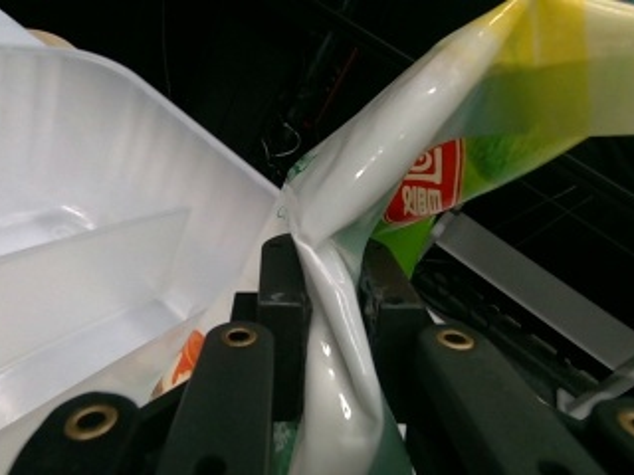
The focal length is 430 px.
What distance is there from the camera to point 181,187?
0.19 meters

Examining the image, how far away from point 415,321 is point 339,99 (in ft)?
5.61

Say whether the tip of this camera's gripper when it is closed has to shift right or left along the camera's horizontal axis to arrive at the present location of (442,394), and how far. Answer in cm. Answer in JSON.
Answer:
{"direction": "right", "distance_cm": 1.9}

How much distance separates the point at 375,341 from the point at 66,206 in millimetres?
215

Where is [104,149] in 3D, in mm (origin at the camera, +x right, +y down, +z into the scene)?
(-106, -44, 206)

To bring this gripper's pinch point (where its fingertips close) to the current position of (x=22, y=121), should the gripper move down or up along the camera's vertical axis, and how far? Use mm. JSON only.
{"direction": "up", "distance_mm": 60}

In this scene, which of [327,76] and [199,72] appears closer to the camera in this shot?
[199,72]

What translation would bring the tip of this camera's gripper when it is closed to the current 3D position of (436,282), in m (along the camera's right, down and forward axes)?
(0.509, 0.184, 1.784)

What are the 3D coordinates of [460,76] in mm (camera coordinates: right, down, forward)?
(27, -30, 83)

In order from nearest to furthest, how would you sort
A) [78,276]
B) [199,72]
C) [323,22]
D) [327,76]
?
[78,276]
[323,22]
[199,72]
[327,76]

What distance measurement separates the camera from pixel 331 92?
169.9cm

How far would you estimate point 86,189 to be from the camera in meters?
0.22

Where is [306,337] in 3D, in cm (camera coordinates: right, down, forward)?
(-0.2, 1.8, 7.7)

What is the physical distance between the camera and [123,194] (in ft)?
0.70

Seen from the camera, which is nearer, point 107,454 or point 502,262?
point 107,454

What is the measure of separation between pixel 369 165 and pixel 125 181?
0.544ft

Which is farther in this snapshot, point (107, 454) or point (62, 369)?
point (62, 369)

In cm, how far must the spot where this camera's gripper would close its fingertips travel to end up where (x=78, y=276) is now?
10.6

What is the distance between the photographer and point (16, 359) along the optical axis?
0.16 metres

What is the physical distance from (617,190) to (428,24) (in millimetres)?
768

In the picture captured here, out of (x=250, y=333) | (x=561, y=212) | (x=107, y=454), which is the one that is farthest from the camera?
(x=561, y=212)

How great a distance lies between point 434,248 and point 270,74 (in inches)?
35.31

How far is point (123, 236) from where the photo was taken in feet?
0.56

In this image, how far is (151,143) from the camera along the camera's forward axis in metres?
0.20

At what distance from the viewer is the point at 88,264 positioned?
16.3 centimetres

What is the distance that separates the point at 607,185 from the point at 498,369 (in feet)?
3.17

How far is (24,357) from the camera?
16.4 centimetres
